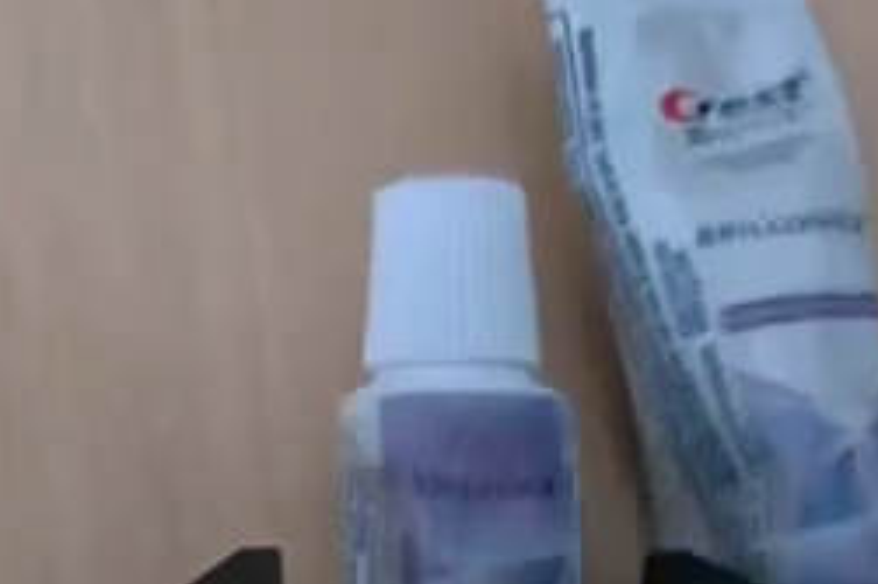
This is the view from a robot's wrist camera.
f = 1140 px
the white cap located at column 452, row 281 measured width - 1.5 cm
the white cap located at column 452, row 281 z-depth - 10.2 cm
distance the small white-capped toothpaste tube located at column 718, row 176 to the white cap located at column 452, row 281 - 3.0 cm
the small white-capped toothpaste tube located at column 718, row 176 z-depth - 11.0 cm
